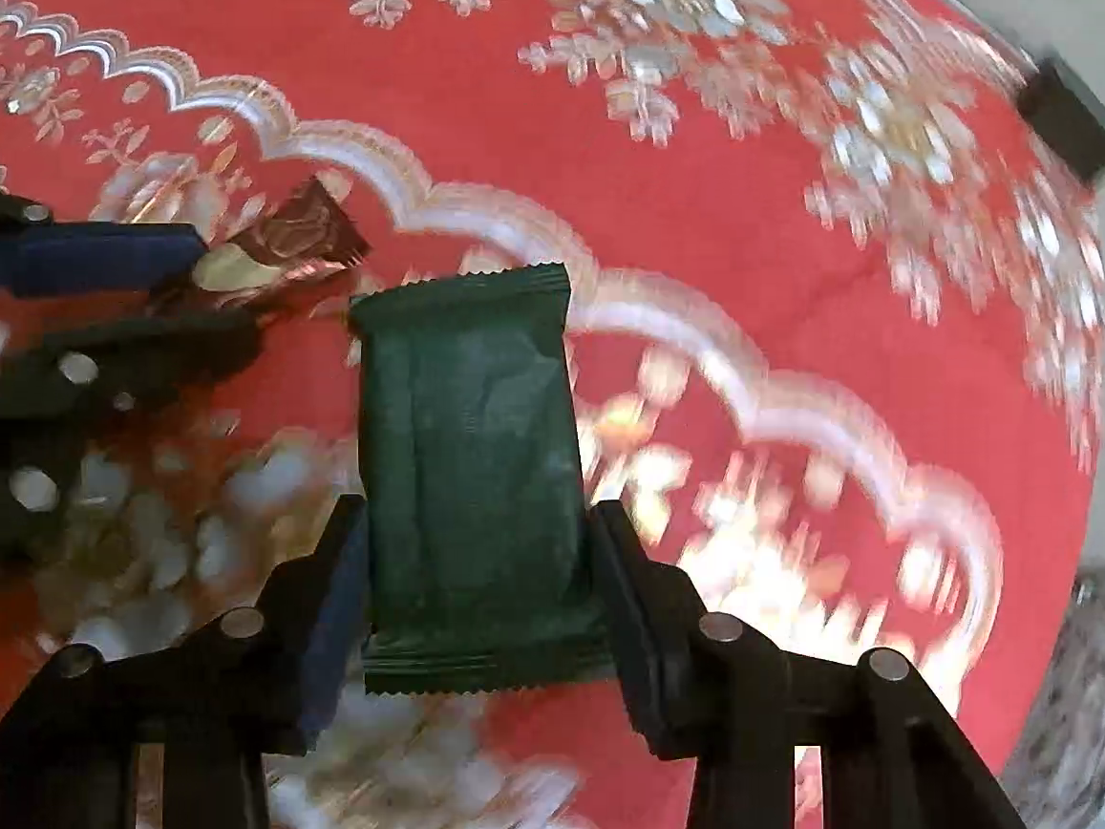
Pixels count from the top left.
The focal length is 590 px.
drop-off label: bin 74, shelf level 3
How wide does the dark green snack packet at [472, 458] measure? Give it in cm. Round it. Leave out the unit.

5

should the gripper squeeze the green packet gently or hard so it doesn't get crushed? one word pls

Gently

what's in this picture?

A dark green sealed packet sits between black gripper fingers over a red floral cloth, with a brown wrapper and another gripper at the left.

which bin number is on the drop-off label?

The drop-off label says bin 74.

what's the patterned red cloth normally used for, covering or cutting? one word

Covering

